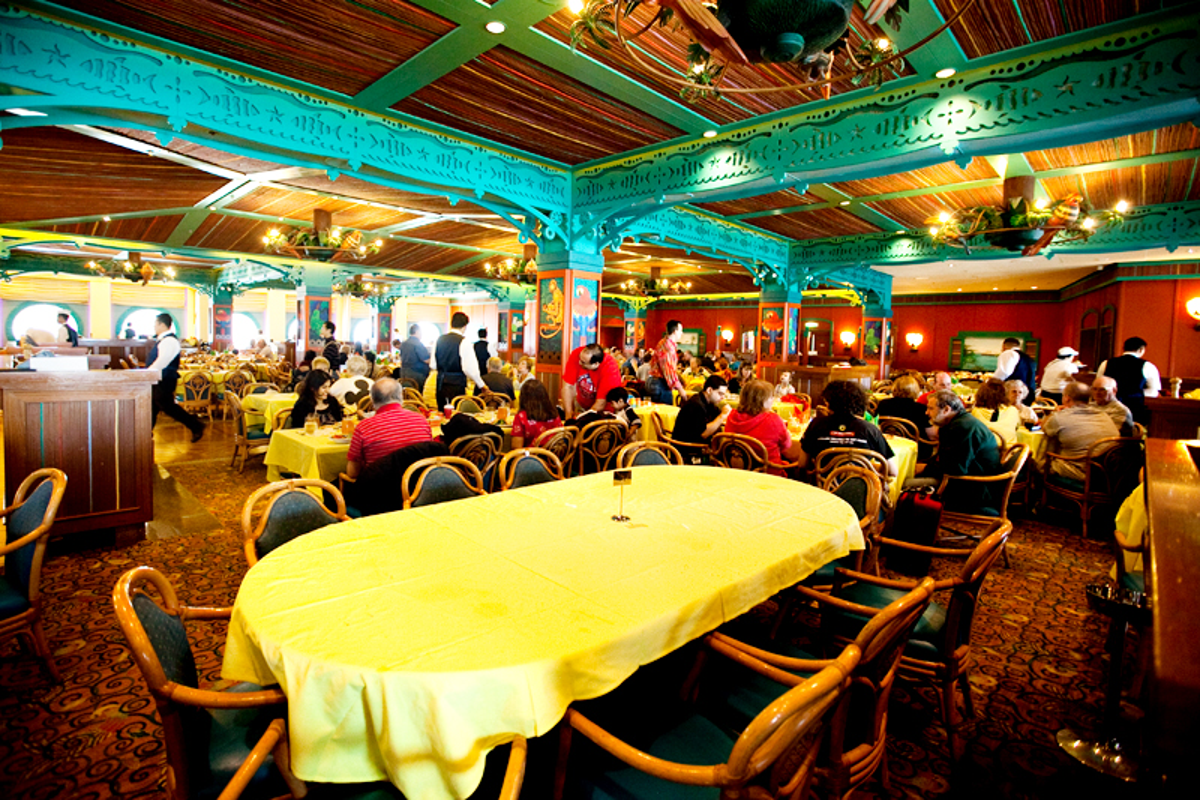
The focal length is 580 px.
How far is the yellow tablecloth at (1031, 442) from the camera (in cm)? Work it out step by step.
Endpoints: (1038, 430), (1038, 465)
Actual size ≈ 33.0 cm
Size in the image = 465 - 430 = 35 px
Depth = focal length · actual size / size in the image = 580 · 33.0 / 35 = 546.9 cm
